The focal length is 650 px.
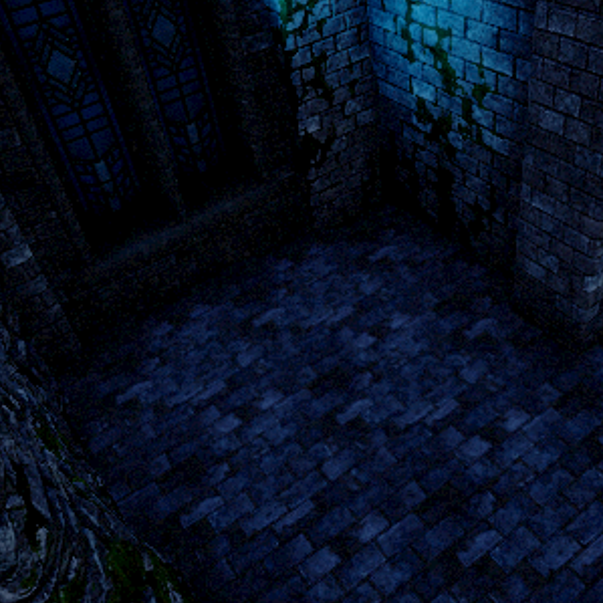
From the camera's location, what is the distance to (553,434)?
5292 millimetres

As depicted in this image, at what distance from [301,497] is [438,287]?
2619mm

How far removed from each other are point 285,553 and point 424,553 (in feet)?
3.31

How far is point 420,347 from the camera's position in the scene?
614 cm

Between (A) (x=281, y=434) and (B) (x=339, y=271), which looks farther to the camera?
(B) (x=339, y=271)

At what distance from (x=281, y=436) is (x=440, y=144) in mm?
3273

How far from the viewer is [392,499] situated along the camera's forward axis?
202 inches

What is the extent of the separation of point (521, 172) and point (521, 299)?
3.99 ft

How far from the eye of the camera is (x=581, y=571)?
4544 mm

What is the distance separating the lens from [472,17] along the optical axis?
5.19 metres

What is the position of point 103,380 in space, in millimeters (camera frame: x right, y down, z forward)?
(-1915, 734, 6443)

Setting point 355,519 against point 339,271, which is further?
point 339,271

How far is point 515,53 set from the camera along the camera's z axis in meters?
5.01

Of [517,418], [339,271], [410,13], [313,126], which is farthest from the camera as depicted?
[339,271]

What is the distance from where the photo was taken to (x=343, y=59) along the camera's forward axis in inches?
250

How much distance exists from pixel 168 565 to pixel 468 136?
442 cm

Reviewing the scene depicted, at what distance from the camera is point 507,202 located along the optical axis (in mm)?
6018

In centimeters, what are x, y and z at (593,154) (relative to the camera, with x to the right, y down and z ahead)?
(210, -106, 449)

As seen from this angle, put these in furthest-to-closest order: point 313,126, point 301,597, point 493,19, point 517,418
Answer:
point 313,126 > point 517,418 > point 493,19 > point 301,597

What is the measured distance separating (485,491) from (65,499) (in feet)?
9.97

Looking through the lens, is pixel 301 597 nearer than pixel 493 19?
Yes

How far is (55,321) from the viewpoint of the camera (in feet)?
20.4

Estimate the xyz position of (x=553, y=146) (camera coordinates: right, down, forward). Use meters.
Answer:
(1.92, -1.19, 4.77)
